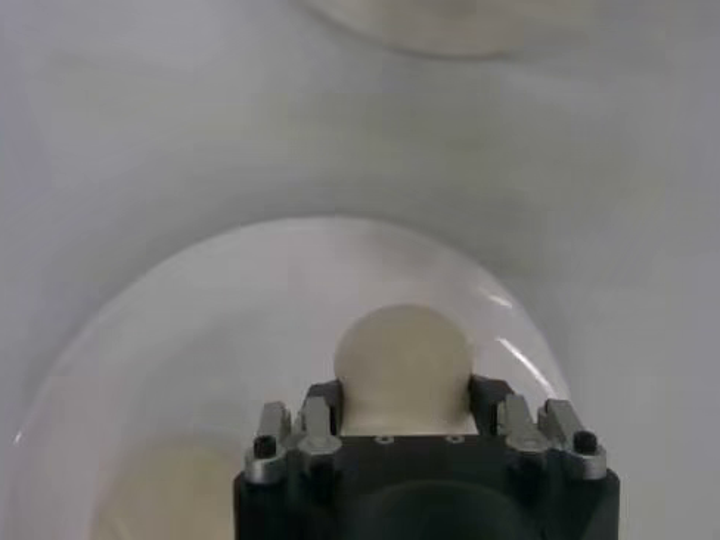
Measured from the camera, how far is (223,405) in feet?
0.856

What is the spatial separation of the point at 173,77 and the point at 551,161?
0.226 metres

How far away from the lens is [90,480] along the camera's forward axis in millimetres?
246

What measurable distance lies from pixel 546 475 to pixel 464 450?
0.086 feet

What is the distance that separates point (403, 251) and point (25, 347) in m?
0.197

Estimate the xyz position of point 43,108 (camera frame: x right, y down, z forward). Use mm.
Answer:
(-158, -81, 251)

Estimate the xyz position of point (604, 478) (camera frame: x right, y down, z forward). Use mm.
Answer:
(76, 65, 145)

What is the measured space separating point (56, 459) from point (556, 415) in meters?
0.233

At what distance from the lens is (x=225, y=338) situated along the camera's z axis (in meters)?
0.259

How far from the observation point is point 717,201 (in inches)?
12.87

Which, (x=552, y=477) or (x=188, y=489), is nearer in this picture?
(x=552, y=477)

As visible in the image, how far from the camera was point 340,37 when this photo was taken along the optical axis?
0.280 meters

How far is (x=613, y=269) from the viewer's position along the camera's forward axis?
0.311m

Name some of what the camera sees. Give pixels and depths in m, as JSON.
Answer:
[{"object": "held baozi", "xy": [402, 365], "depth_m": 0.225}]

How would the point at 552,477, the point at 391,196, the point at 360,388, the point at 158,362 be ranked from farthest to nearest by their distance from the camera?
1. the point at 391,196
2. the point at 158,362
3. the point at 360,388
4. the point at 552,477

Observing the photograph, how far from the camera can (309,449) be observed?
15.5cm

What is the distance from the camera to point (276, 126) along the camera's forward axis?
27.3 cm

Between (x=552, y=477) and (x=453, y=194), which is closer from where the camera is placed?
(x=552, y=477)
